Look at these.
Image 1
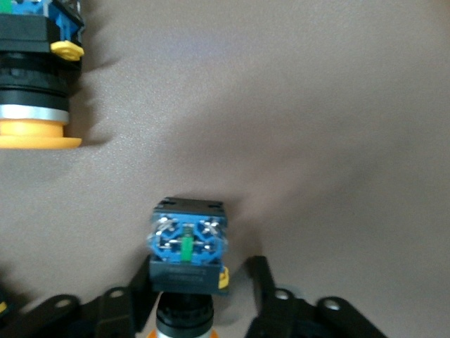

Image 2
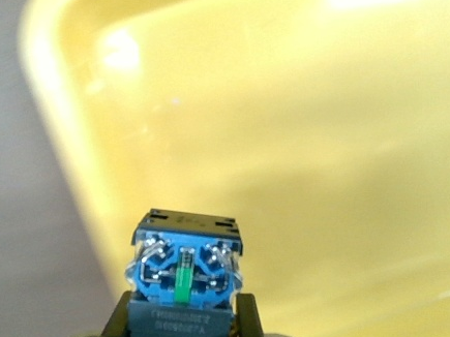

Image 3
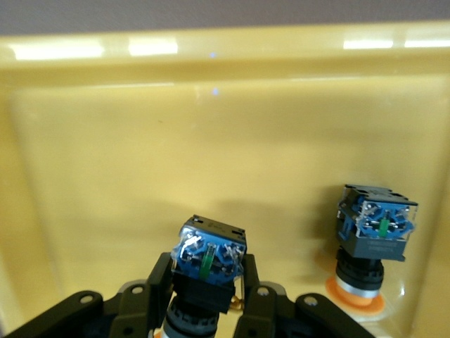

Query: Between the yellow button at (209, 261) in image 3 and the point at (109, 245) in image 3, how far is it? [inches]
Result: Approx. 3.9 inches.
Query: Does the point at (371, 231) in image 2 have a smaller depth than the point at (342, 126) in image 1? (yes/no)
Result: No.
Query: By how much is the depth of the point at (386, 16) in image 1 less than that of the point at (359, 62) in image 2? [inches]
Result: 3.5 inches.
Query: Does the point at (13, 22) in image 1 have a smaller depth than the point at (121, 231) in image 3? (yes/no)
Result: Yes.
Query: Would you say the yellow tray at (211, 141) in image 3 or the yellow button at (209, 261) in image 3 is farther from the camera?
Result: The yellow tray.
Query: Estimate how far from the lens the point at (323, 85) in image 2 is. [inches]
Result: Approx. 9.0 inches.
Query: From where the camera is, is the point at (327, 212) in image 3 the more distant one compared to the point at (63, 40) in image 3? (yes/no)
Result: Yes.
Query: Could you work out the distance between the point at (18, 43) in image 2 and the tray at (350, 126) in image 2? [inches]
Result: Approx. 7.4 inches.
